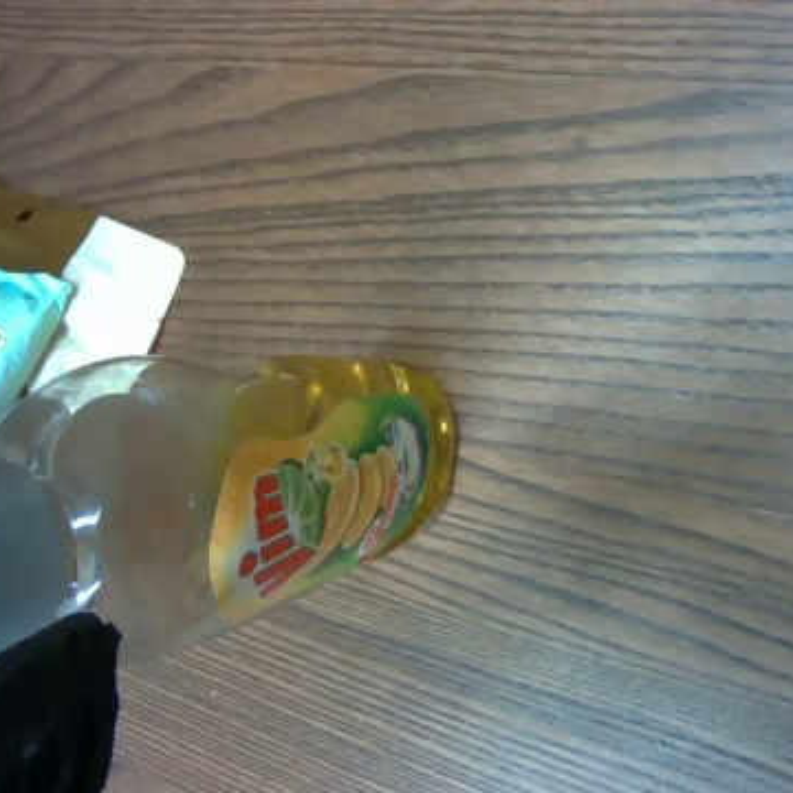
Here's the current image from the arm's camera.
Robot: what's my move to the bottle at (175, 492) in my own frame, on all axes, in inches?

Left: 2.2 inches, up: 0.1 inches, forward: 1.4 inches.

